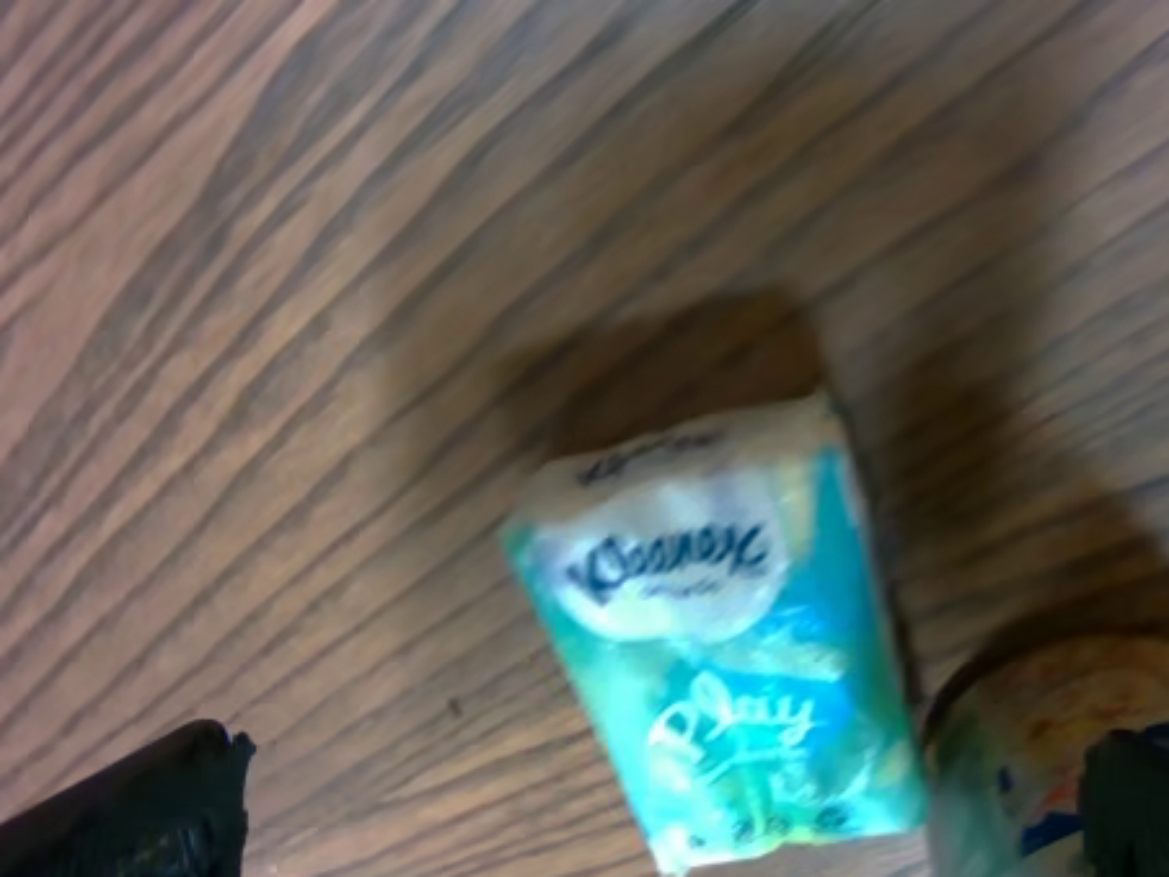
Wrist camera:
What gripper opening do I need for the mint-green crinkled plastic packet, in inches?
roughly 2.0in

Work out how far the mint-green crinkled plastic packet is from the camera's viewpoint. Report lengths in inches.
4.7in or so.

